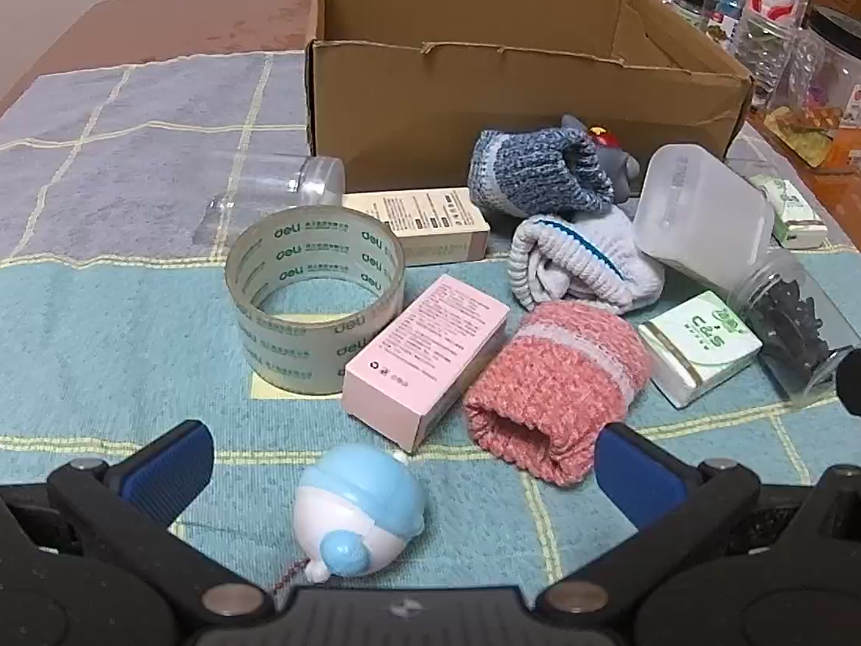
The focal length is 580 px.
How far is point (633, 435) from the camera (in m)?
0.12
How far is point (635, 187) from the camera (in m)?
0.32
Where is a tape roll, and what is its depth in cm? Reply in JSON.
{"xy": [300, 244], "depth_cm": 29.7}
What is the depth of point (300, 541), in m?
0.19
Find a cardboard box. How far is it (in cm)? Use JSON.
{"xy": [422, 52], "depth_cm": 29.4}
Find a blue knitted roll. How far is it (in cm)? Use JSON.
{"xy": [549, 169], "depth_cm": 27.6}
